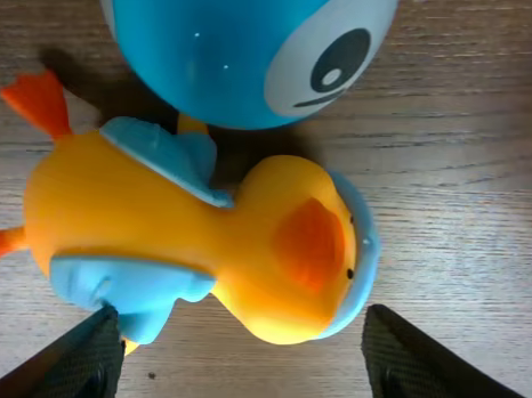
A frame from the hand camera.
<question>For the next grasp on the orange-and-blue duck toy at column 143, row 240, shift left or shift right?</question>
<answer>left</answer>
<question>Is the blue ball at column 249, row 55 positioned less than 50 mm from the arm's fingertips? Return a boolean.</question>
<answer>false</answer>
